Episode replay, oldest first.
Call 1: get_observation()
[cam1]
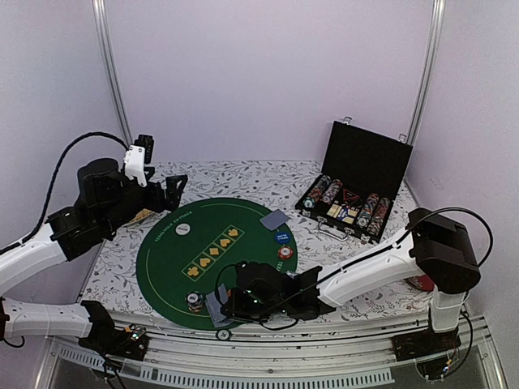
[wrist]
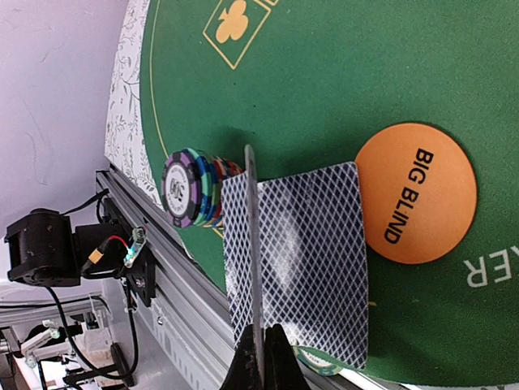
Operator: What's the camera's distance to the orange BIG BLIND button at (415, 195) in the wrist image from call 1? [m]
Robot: 0.083 meters
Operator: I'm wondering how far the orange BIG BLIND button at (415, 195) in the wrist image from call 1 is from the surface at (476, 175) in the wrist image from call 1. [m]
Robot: 0.022 meters
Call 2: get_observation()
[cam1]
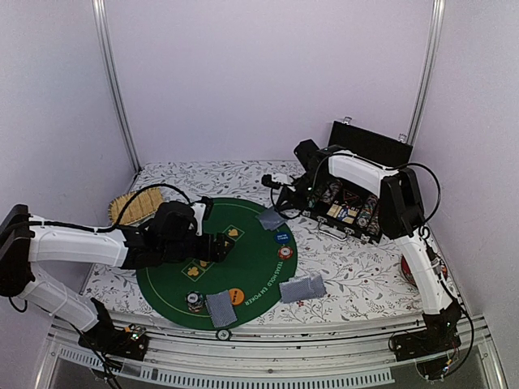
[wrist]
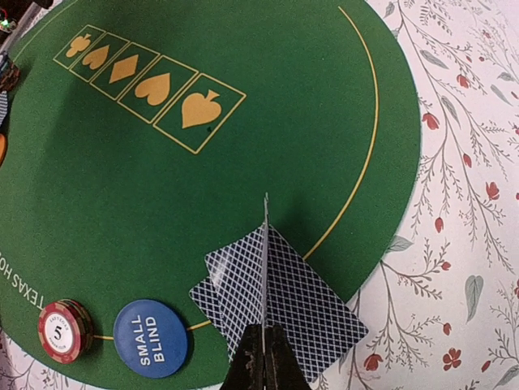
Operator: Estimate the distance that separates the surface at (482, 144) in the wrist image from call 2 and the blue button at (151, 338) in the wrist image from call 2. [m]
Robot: 0.274 meters
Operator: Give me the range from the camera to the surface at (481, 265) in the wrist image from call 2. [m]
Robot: 0.145 meters
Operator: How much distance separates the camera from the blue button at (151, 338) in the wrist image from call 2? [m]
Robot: 0.135 meters
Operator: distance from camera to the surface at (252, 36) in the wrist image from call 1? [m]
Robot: 0.140 meters
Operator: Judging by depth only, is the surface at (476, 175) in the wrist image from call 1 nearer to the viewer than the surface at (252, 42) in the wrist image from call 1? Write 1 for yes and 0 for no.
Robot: 1
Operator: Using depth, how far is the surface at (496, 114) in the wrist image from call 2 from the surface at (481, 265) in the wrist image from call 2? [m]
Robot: 0.142 meters
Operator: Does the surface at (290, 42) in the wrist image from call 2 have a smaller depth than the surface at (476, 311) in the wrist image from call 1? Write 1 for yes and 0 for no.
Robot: 0
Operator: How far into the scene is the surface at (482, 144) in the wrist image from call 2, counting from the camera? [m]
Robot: 0.172 meters
